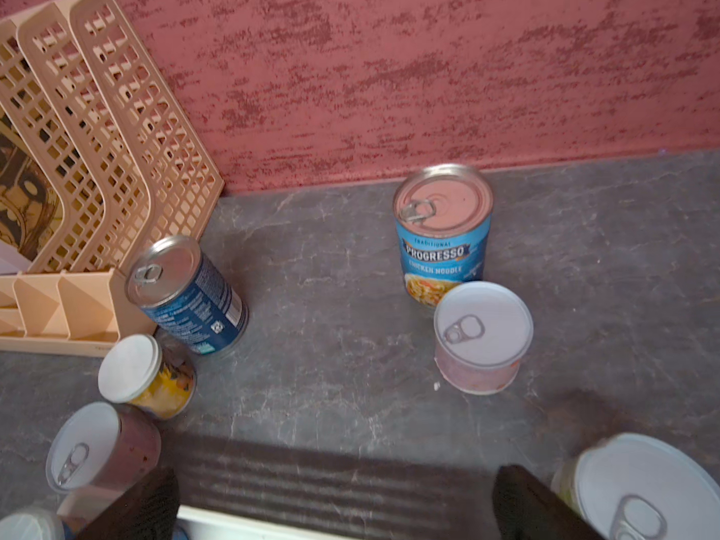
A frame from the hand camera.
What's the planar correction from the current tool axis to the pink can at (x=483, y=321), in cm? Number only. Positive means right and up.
12.6, -5.9

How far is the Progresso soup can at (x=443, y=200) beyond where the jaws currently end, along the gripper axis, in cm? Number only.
24.4

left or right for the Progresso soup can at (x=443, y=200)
right

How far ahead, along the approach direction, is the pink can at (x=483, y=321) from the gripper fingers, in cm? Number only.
18.4

